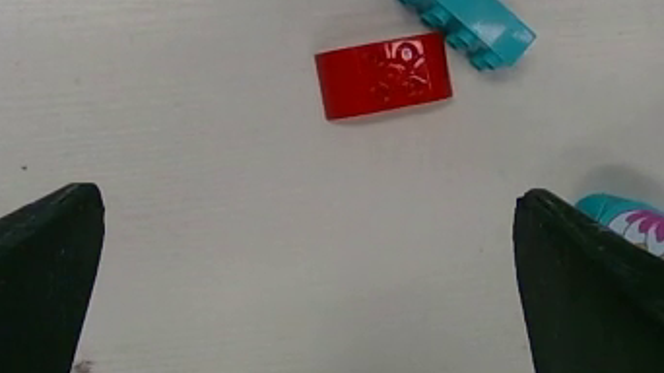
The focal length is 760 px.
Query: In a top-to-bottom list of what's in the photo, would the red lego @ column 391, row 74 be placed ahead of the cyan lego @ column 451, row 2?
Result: no
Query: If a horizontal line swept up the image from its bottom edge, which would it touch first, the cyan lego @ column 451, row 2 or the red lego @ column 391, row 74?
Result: the red lego
